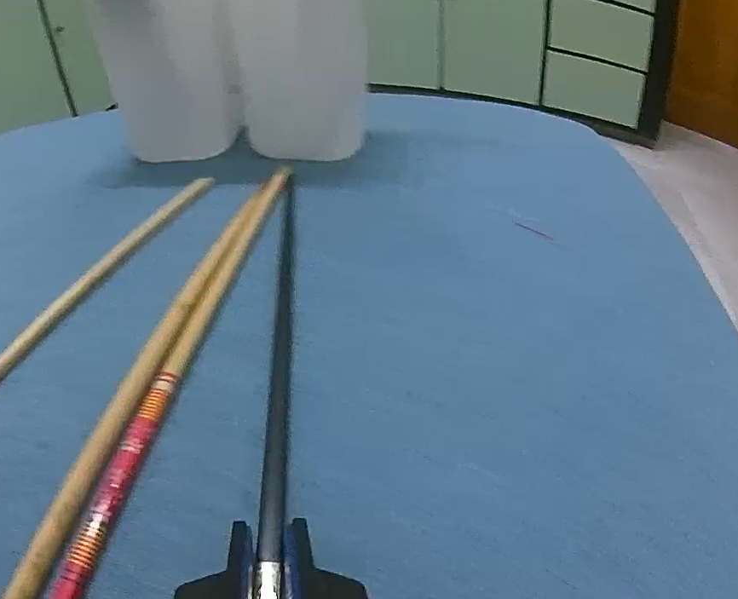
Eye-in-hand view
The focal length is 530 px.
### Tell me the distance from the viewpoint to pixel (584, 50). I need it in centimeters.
about 162.0 cm

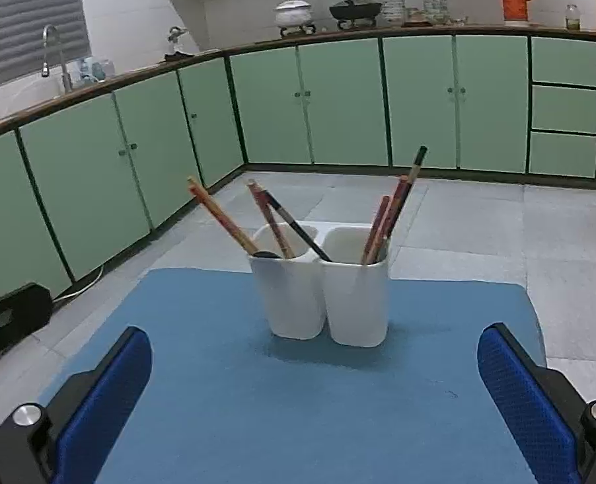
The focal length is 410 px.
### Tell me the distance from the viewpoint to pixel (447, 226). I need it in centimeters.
about 163.5 cm

